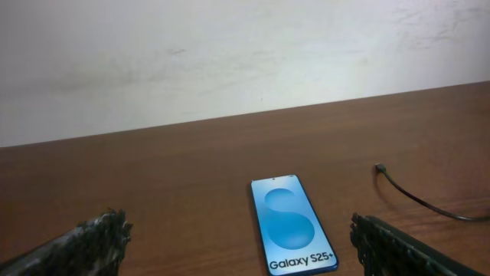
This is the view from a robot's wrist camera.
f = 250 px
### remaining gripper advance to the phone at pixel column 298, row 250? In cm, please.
12.2cm ahead.

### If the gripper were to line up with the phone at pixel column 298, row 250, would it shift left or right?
Right for the phone at pixel column 298, row 250.

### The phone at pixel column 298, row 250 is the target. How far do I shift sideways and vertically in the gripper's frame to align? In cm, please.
Go 6.0cm right and 16.1cm down.

